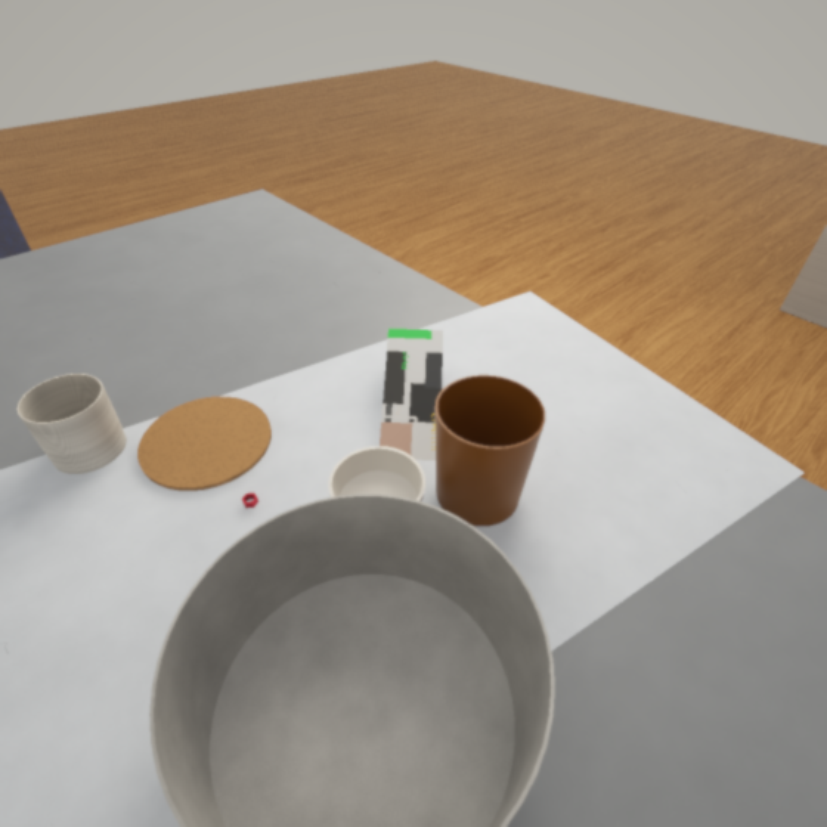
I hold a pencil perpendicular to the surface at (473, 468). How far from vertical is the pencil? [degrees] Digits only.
87
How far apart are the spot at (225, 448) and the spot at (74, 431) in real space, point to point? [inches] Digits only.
4
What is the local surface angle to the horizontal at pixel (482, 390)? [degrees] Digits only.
87
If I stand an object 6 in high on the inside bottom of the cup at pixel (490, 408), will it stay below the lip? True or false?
false
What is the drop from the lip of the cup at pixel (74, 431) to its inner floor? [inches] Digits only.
2
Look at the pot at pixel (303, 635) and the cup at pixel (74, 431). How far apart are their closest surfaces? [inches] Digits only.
7
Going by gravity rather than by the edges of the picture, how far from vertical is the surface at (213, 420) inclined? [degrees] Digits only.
90
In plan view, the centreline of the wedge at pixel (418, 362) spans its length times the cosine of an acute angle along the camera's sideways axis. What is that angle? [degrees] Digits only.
88
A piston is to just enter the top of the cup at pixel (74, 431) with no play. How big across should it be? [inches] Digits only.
2
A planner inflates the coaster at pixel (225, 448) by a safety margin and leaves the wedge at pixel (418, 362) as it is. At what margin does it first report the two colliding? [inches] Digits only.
3
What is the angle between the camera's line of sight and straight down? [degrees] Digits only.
47
